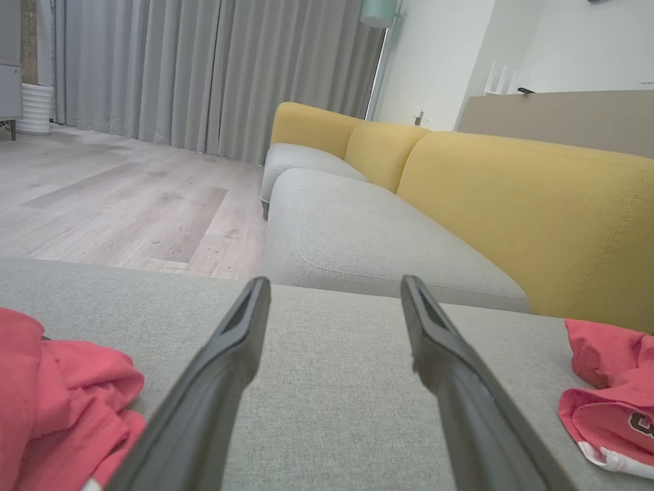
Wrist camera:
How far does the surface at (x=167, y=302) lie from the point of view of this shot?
around 33 centimetres

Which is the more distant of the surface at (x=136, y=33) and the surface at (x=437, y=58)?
the surface at (x=136, y=33)

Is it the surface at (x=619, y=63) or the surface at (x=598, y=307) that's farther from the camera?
the surface at (x=619, y=63)

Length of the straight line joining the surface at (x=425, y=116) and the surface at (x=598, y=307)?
around 179 centimetres

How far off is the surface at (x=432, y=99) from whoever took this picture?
around 213 centimetres

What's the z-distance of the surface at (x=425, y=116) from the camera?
around 218 centimetres

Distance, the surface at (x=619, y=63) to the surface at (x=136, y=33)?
around 351 centimetres

